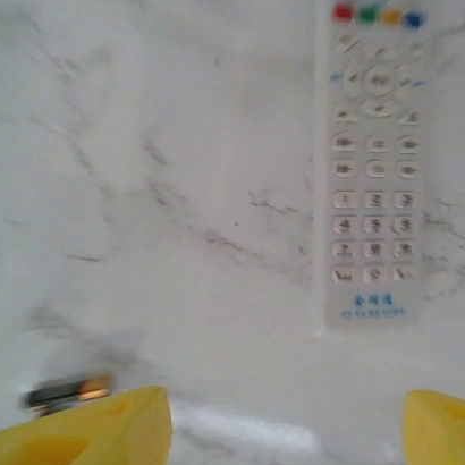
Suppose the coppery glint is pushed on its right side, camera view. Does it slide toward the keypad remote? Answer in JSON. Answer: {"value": "no"}
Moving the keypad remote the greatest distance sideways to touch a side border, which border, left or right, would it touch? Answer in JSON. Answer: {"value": "left"}
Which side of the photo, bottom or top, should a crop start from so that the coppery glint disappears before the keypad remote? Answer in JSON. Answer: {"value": "bottom"}
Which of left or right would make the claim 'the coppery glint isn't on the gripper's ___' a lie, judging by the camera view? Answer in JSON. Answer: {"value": "left"}
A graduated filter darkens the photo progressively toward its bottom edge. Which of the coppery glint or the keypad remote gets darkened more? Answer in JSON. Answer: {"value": "the coppery glint"}
